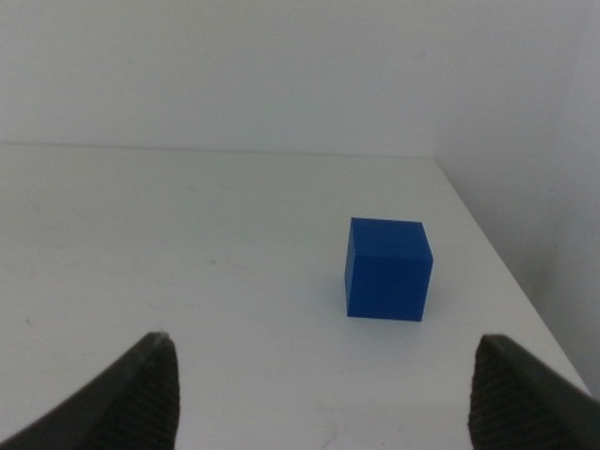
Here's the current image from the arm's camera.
Tell me the sideways distance I'd have to cover to line up with the blue cube. 49 mm to the right.
Report the distance the blue cube lies ahead of the fingertips along the gripper's heading. Estimated 237 mm.
